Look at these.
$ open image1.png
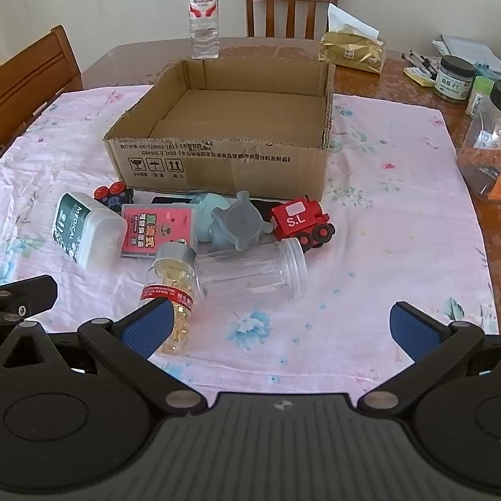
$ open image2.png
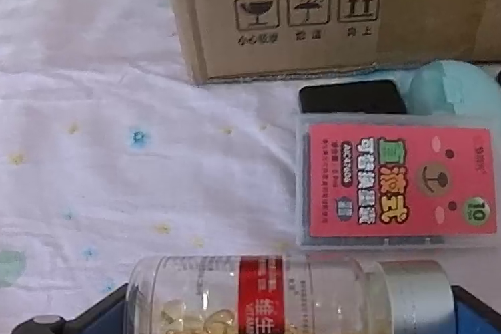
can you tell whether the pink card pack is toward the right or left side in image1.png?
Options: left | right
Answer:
left
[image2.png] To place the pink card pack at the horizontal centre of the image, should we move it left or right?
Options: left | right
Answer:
left
